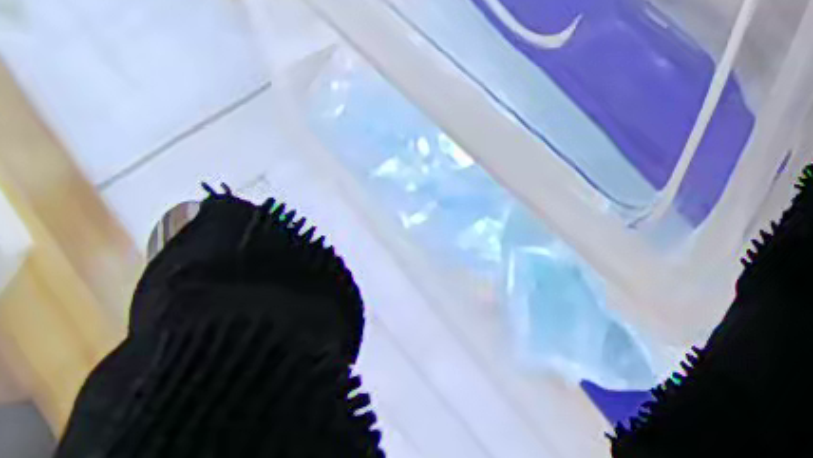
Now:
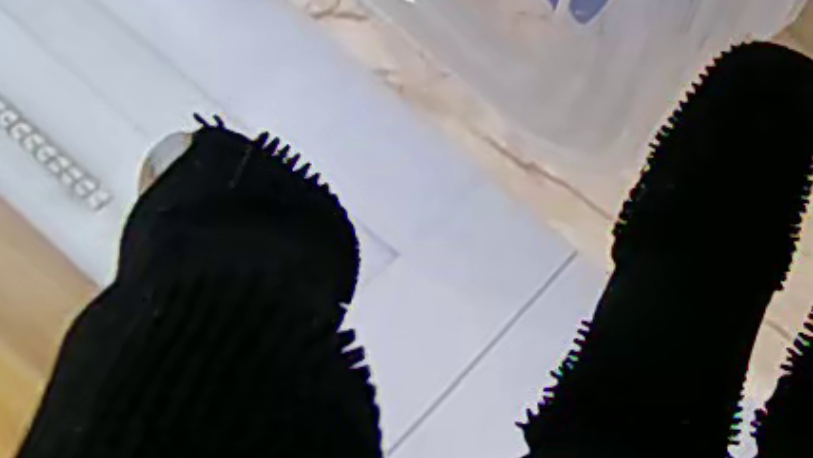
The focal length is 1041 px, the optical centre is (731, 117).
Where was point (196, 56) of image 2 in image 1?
[403, 325]
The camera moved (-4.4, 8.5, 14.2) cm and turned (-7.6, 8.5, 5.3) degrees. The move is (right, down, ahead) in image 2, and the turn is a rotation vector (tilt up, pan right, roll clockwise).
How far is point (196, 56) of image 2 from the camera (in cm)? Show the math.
Match in image 1: (403, 325)
Lens distortion: small
Corrected for the turn = (403, 325) rotated by (7.6, -8.5, -5.3) degrees = (248, 230)
Parallax in y = 230 − 56 = 174 px
Pixels from centre = 230 − 117 = 113 px
Depth = (focal length × move down − pixels from centre × move ahead) ÷ parallax = (1041 × 8.5 − 113 × 14.2) ÷ 174 = (8848.5 − 1604.6) ÷ 174 = 7243.9 ÷ 174 = 41.6 cm
